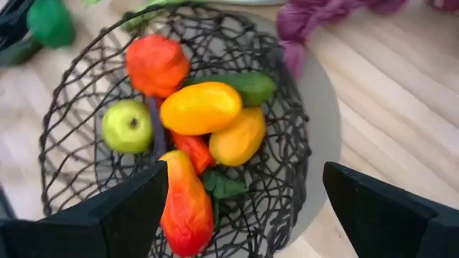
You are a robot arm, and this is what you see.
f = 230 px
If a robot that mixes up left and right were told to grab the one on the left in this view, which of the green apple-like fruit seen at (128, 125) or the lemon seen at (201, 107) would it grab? The lemon
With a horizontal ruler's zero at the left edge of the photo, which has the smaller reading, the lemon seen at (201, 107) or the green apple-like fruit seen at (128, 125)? The green apple-like fruit
